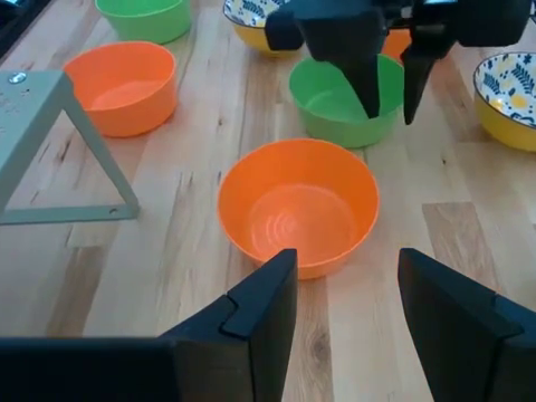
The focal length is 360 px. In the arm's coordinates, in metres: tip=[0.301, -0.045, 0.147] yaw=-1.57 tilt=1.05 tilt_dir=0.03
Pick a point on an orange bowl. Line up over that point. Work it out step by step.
Orange bowl: at (122, 73)
Going straight down, the gripper lands at: (347, 393)
Gap right in the picture: about -0.240 m
Gap up in the picture: about 0.322 m
Picture right, in the arm's axes = (cos(yaw), sin(yaw)) = (cos(-1.57), sin(-1.57)) = (0.001, -1.000)
Picture up, in the arm's axes = (-sin(yaw), cos(yaw)) = (1.000, 0.001)
Move = gap right * picture right + gap up * picture up = -0.240 * (0.001, -1.000) + 0.322 * (1.000, 0.001) = (0.322, 0.240) m
Target = tip + move = (0.301, -0.045) + (0.322, 0.240) = (0.623, 0.195) m
Length of the move = sqrt(0.322^2 + 0.240^2) = 0.402 m
Lined up to begin with (within 0.02 m)? 0.402 >= 0.02, so no
